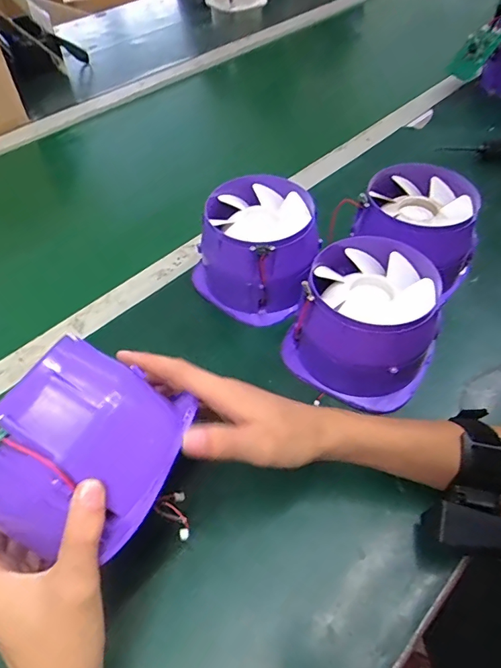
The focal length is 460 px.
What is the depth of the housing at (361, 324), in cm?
44.0
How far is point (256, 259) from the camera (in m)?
0.464
